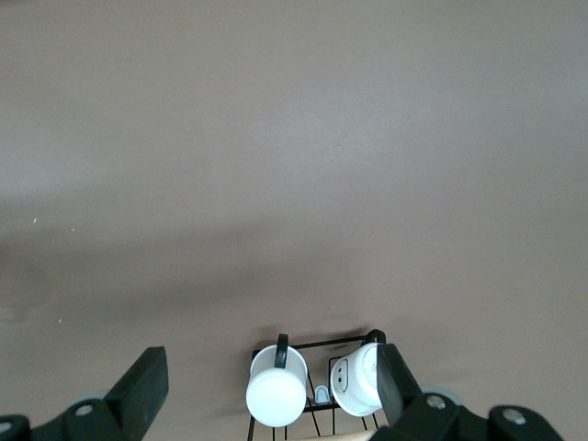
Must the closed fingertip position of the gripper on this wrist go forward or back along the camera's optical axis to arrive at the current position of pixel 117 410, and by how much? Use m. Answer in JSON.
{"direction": "back", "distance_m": 0.052}

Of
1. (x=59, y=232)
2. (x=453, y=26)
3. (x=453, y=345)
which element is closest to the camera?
(x=453, y=26)

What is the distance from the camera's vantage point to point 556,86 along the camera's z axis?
593mm

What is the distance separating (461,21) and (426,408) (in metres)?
0.652

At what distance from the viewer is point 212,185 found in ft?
1.997

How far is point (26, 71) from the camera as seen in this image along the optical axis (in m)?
0.576

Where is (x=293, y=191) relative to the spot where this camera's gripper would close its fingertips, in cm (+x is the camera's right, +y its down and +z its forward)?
(0.6, -11.2, 44.9)

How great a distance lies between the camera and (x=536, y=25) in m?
0.578

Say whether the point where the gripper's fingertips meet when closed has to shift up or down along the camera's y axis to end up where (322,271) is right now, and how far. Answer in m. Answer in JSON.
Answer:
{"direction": "down", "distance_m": 0.028}

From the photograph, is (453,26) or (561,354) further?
(561,354)

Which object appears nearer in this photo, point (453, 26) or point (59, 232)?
point (453, 26)

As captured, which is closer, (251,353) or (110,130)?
(110,130)

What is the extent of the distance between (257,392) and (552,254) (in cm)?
56.5

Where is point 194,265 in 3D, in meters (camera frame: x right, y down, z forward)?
(-0.180, 0.076, 0.629)

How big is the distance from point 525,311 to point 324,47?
1.945 feet

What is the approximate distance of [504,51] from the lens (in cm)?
58.4

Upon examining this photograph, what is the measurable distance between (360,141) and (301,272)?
248mm

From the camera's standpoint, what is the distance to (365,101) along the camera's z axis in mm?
592

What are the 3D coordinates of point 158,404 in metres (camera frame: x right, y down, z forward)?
(-0.055, 0.073, 0.140)

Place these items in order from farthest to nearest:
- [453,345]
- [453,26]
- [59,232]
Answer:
[453,345], [59,232], [453,26]

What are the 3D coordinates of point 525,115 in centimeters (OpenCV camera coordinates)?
(38.9, -18.2, 60.0)

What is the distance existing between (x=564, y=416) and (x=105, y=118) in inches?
39.61

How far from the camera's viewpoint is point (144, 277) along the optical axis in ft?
2.068

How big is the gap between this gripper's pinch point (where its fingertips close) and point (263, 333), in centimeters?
51.0

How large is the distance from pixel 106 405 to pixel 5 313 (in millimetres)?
712

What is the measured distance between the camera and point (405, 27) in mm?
576

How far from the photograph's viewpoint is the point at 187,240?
0.622m
